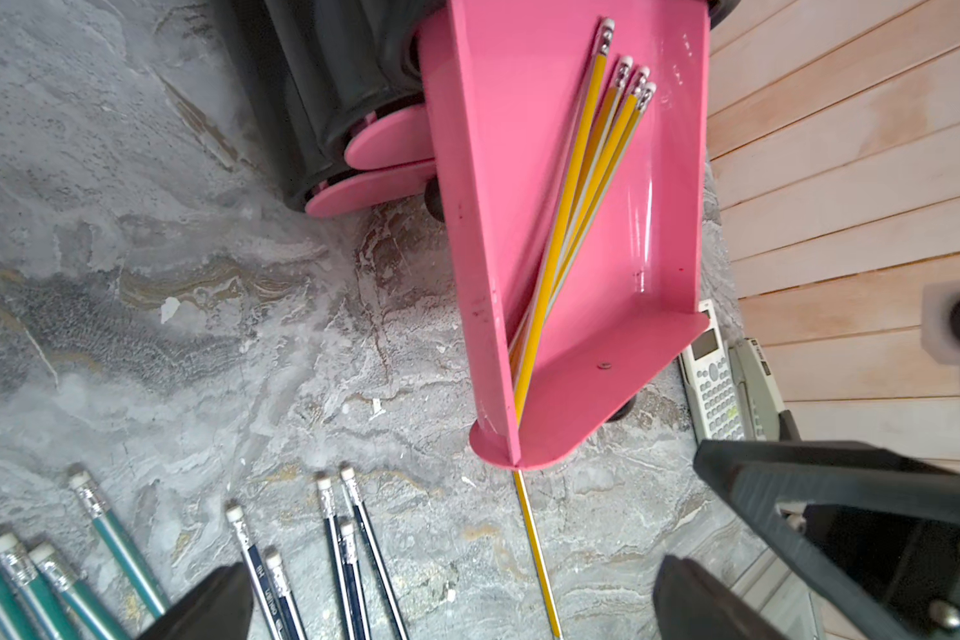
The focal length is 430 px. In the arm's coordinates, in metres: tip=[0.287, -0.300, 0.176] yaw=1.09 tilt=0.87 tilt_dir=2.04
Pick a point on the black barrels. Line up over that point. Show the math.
Black barrels: pixel (287, 611)
Spot straight below the gripper: (280, 489)
Offset right in the image ≈ 0.007 m
Offset up in the image ≈ -0.055 m
Image right, in the arm's axes = (cos(yaw), sin(yaw)) = (cos(1.09), sin(1.09)) = (0.462, 0.887)
Image up, in the arm's axes = (-sin(yaw), cos(yaw)) = (-0.887, 0.462)
Move = offset right · image right + offset up · image up = 0.007 · (0.462, 0.887) + (-0.055) · (-0.887, 0.462) = (0.052, -0.019) m
New position = tip + move = (0.287, -0.300) + (0.052, -0.019) = (0.339, -0.319) m
Distance to move = √(0.052² + (-0.019)²) = 0.055 m
Lined up to begin with (within 0.02 m)? 0.055 ≥ 0.02, so no
